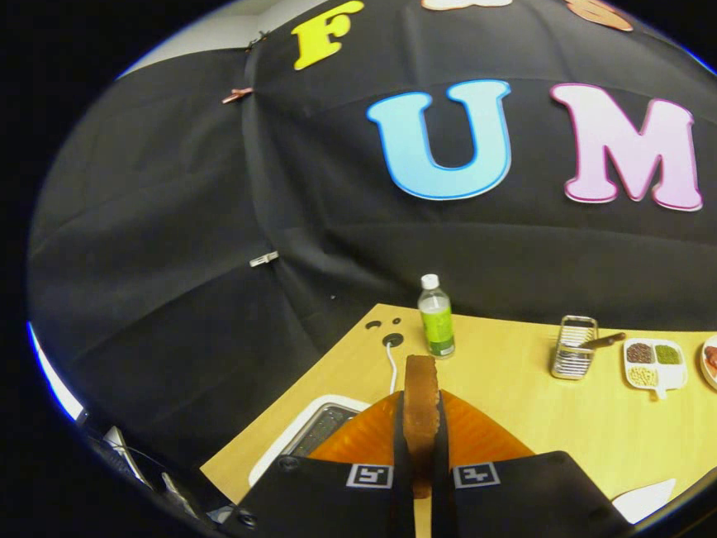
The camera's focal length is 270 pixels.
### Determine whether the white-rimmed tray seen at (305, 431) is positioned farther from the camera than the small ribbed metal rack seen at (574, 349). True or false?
false

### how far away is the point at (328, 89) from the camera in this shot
roughly 60.3 centimetres

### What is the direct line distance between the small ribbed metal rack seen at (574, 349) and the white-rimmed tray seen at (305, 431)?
roughly 44.3 centimetres

